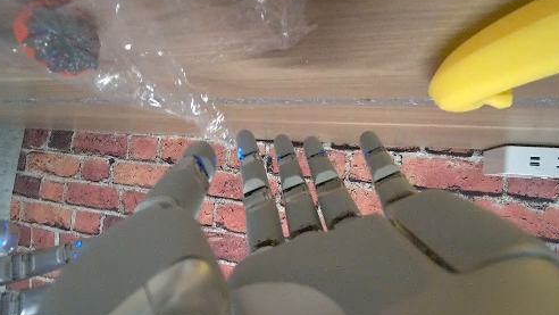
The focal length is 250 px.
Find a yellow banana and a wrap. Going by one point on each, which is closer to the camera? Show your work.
Yellow banana: at (533, 39), depth ≈ 12.1 cm
Wrap: at (185, 43), depth ≈ 19.9 cm
Depths: 12.1 < 19.9
Closer: yellow banana
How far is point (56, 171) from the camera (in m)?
0.76
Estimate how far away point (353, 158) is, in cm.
55.4
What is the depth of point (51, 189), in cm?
75.8
